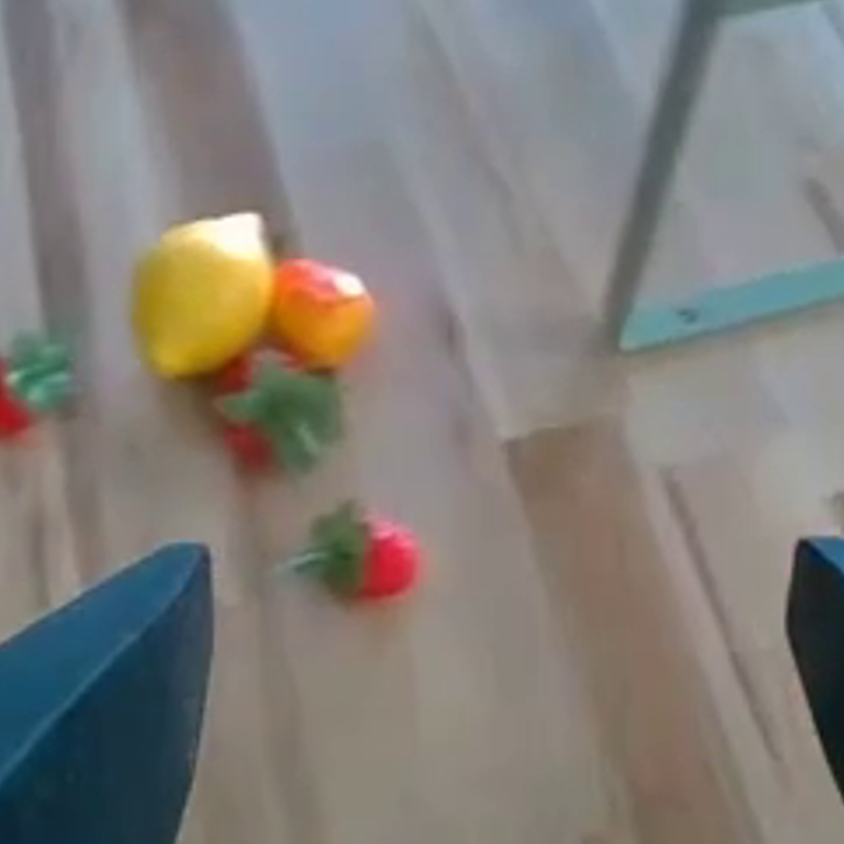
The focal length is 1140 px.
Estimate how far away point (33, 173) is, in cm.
40.0
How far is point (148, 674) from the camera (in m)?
0.084
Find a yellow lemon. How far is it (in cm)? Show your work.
Location: (208, 267)
Opposite edges: (203, 222), (203, 372)
Size in the image = 372 - 222 = 150 px
Physical size ≈ 4.7 cm
Depth = focal length * physical size / size in the image = 1140 * 4.7 / 150 = 35.7 cm
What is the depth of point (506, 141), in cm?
41.0
